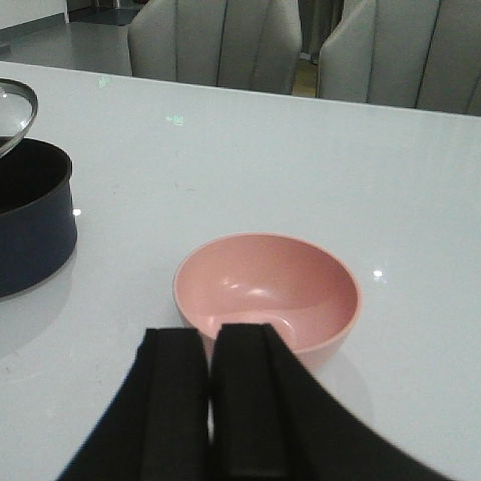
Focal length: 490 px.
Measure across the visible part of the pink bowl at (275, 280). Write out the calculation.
True size ~ 13.1 cm
Opposite edges: (173, 285), (359, 309)
Apparent size = sqrt((359 - 173)**2 + (309 - 285)**2) = 188 px
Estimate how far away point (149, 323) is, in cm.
40.7
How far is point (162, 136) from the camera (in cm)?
73.6
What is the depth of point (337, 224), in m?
0.529
